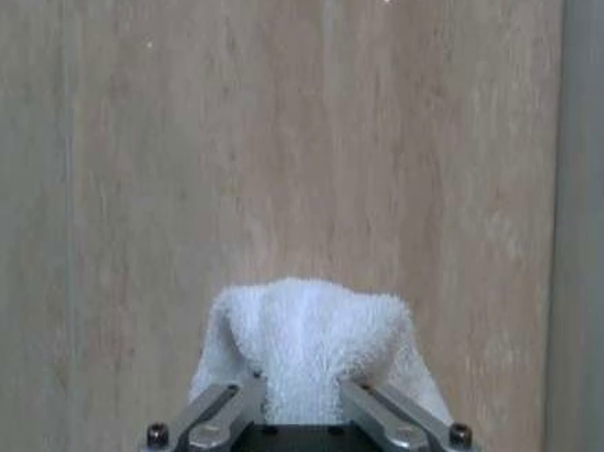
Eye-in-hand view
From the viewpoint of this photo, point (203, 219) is 8.2 in away.
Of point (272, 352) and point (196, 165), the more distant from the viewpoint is point (196, 165).
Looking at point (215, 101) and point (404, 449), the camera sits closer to point (404, 449).
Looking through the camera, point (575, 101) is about 9.2 in away.
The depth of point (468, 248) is 9.5 in.
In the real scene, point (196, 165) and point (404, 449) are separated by 5.1 in, point to point.
